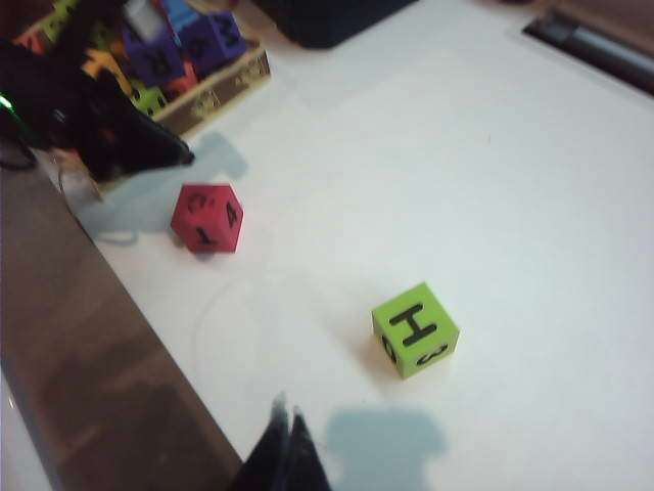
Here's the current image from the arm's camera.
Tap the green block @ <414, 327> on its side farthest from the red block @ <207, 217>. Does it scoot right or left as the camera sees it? Left.
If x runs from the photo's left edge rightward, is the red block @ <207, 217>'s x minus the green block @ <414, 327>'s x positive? No.
